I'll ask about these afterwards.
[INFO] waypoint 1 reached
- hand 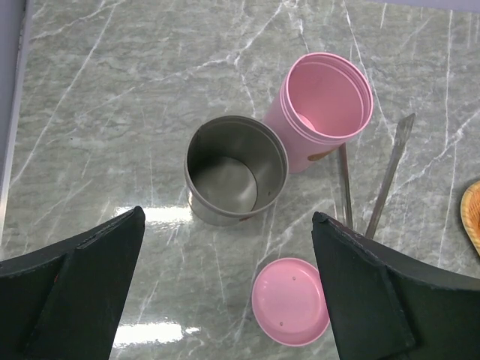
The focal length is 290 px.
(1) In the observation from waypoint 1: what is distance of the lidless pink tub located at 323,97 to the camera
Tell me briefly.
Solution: Maybe 40.6 cm.
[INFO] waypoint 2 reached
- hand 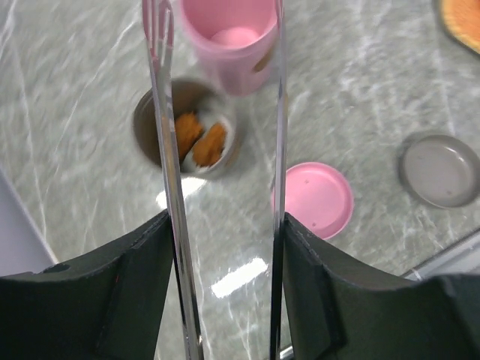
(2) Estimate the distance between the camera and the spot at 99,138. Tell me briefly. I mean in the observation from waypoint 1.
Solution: Looks like 43.1 cm.
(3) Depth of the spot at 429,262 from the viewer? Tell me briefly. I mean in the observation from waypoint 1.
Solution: The depth is 47.0 cm.
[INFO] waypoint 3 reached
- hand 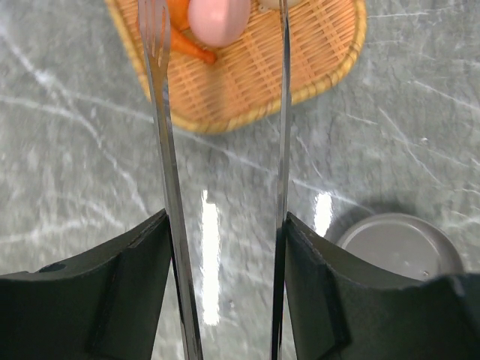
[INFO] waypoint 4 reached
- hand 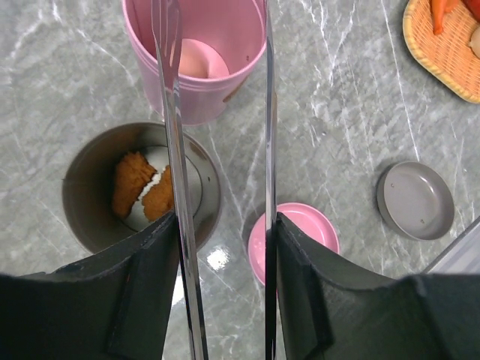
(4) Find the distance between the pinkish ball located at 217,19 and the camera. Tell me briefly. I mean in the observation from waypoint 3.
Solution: I'd say 22.6 cm.
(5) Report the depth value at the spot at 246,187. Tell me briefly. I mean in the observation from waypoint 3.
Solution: Close to 28.3 cm.
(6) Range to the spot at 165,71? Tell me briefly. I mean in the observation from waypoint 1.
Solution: Roughly 47.0 cm.
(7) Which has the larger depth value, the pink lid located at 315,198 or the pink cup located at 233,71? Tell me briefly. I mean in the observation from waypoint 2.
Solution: It's the pink lid.
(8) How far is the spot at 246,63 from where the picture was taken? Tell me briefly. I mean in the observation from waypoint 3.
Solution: I'd estimate 25.9 cm.
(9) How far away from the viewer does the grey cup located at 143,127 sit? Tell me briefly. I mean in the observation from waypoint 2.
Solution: 30.9 cm or so.
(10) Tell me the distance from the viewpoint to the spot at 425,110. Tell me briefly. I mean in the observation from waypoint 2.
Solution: About 43.9 cm.
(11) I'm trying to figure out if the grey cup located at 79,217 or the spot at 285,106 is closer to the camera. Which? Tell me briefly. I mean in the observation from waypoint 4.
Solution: It's the grey cup located at 79,217.
